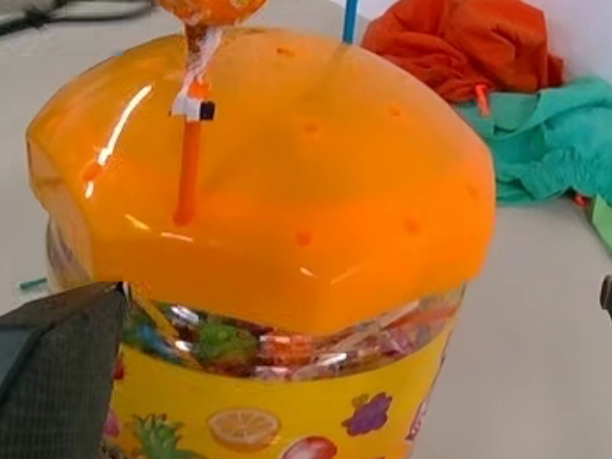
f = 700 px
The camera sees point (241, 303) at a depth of 17cm.
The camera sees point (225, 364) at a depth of 19cm.
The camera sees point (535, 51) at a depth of 76cm.
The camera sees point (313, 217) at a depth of 17cm.
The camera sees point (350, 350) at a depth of 19cm.
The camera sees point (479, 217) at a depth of 20cm.
